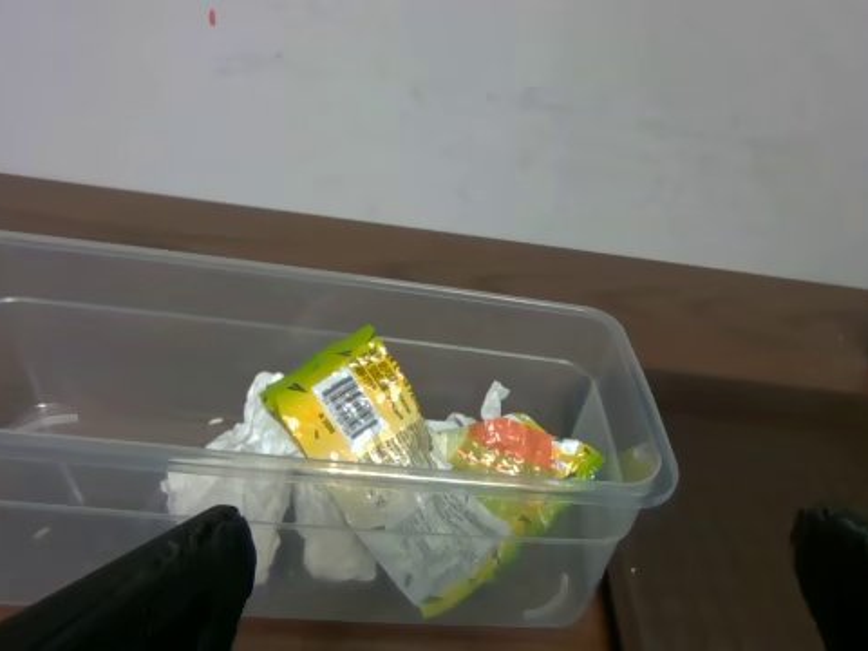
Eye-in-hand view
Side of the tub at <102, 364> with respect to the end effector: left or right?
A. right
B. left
B.
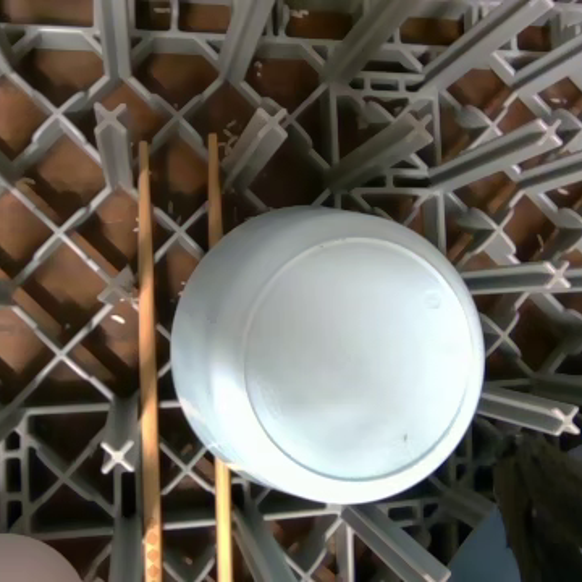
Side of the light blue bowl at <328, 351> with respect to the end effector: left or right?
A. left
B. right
B.
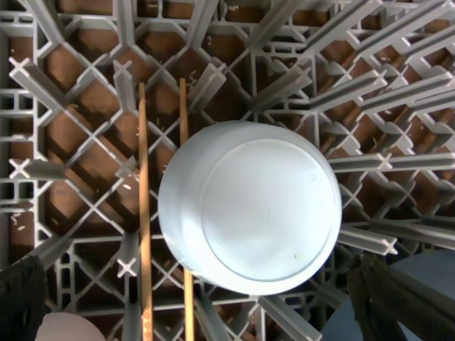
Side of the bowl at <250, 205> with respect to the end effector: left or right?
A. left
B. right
B.
